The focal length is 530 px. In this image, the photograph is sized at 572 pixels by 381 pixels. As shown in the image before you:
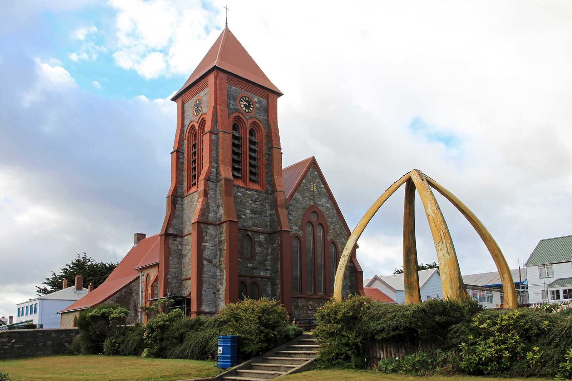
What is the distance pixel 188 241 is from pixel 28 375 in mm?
17364

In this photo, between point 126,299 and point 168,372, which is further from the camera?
point 126,299

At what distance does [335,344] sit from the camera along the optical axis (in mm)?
17500

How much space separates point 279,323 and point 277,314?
37cm

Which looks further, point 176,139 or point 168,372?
point 176,139

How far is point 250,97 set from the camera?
37.7m

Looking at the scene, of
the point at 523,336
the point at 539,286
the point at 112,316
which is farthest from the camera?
the point at 539,286

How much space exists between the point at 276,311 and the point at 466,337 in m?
8.27

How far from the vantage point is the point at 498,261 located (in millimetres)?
19125

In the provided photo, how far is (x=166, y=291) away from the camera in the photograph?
3297 centimetres

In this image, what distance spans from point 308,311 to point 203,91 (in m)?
16.7

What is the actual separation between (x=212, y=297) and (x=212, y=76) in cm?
1468

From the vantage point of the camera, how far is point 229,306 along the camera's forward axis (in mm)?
21484

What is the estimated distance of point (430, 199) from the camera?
19.0 metres

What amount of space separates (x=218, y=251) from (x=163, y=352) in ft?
30.2

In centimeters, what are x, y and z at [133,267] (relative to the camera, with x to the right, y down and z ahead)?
(-1308, 661, 4569)

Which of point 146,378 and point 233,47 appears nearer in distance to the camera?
point 146,378

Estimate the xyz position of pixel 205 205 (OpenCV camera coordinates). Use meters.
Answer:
(-4.96, 0.90, 32.84)

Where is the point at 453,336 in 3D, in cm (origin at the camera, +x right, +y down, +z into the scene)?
(475, 414, 1510)

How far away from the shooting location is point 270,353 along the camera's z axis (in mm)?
19953

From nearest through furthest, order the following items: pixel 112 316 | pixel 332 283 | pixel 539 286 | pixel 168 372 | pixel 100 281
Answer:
pixel 168 372, pixel 112 316, pixel 332 283, pixel 539 286, pixel 100 281

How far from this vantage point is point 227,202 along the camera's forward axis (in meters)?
32.9

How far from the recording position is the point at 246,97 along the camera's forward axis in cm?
3738
